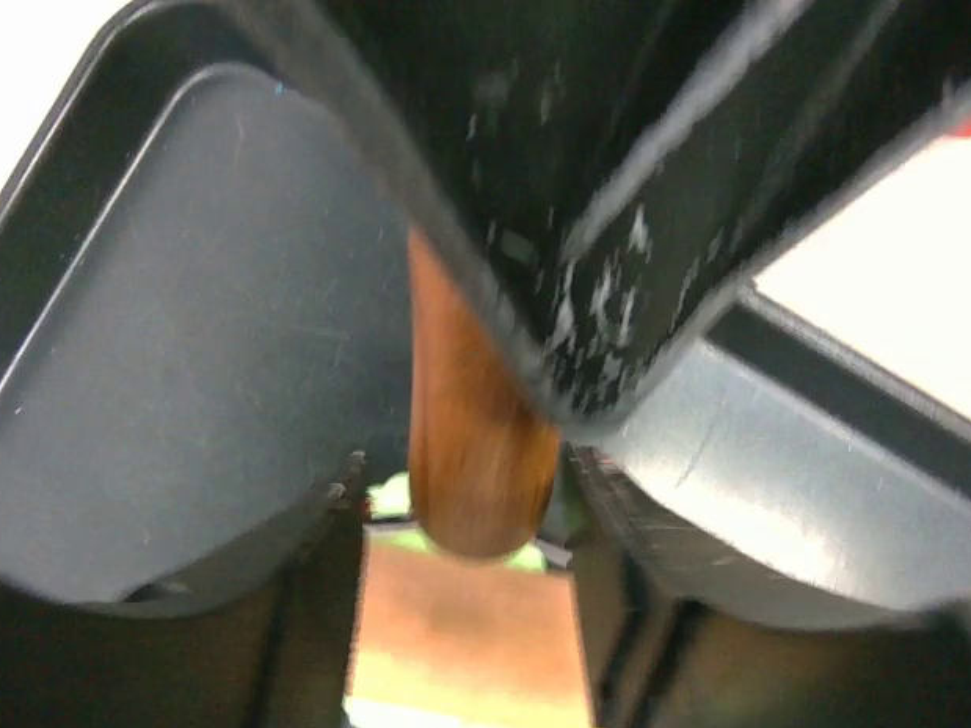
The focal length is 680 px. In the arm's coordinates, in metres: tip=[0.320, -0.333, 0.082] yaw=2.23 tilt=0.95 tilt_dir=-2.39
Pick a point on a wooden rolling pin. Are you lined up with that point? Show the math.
Wooden rolling pin: pixel (482, 440)
Spot straight below the gripper: (477, 464)
Error right in the image ~ 0.007 m
Error up in the image ~ 0.006 m
Image right, in the arm's axes = (cos(yaw), sin(yaw)) = (cos(2.23), sin(2.23)) = (-0.612, 0.790)
Image up, in the arm's axes = (-sin(yaw), cos(yaw)) = (-0.790, -0.612)
Move = error right * image right + error up * image up = 0.007 * (-0.612, 0.790) + 0.006 * (-0.790, -0.612) = (-0.009, 0.002) m
New position = tip + move = (0.320, -0.333) + (-0.009, 0.002) = (0.311, -0.331) m
Length of the move = sqrt((-0.009)**2 + 0.002**2) = 0.009 m
Lined up (within 0.02 m)? 0.009 < 0.02, so yes
